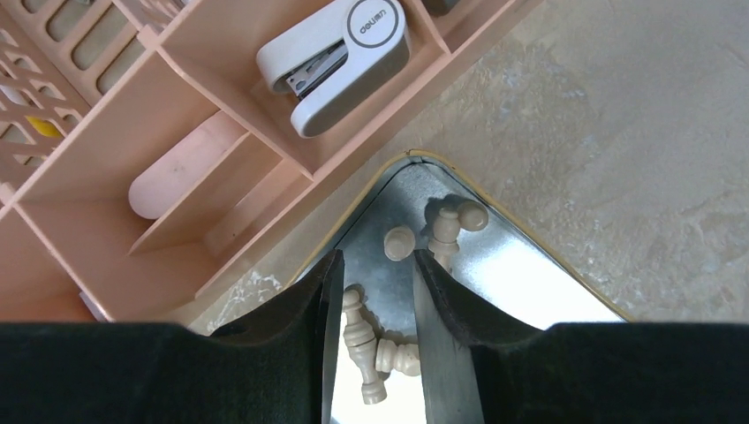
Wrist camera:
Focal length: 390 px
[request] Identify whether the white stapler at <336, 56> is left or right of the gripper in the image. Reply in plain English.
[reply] Relative to the gripper, the white stapler at <336, 56> is on the left.
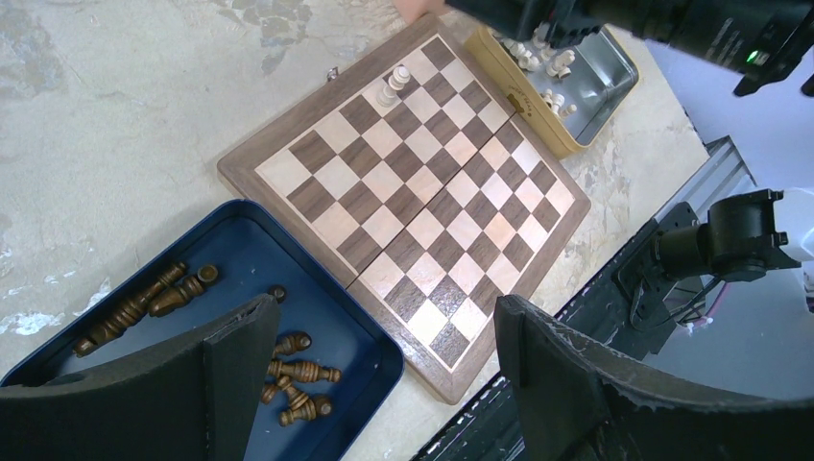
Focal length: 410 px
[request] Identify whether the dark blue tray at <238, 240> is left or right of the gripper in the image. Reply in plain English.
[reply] Relative to the gripper, the dark blue tray at <238, 240> is on the left.
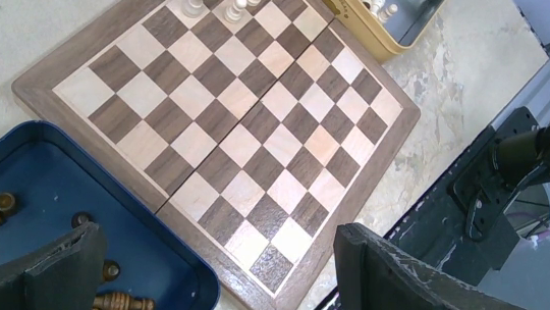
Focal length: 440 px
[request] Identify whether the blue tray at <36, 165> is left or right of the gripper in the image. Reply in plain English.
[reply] Relative to the gripper, the blue tray at <36, 165> is on the left.
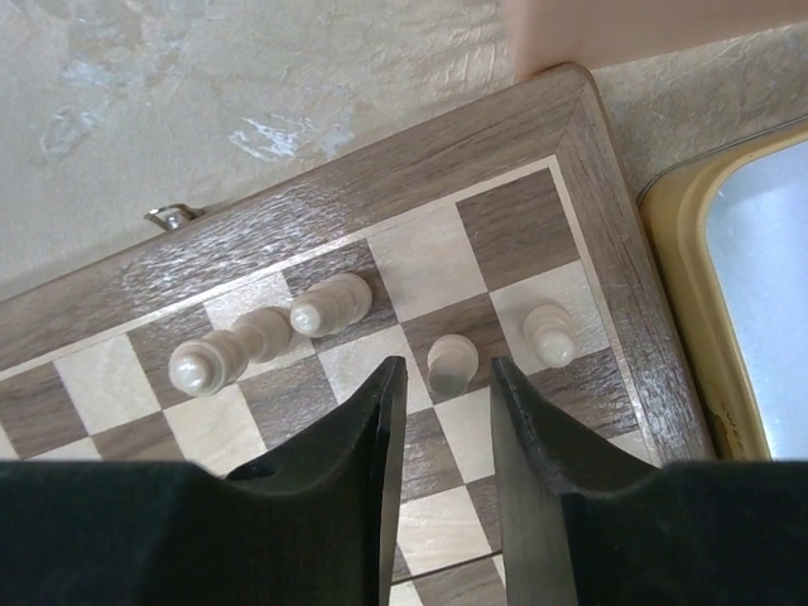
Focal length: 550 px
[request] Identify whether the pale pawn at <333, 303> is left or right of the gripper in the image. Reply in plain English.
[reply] Relative to the gripper, the pale pawn at <333, 303> is on the left.
